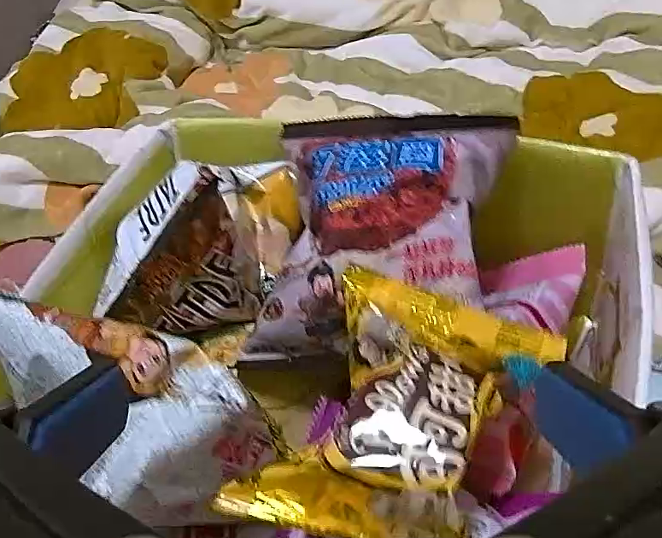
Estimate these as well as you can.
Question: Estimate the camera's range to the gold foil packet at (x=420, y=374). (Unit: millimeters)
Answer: 184

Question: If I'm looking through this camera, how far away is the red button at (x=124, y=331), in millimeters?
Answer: not in view

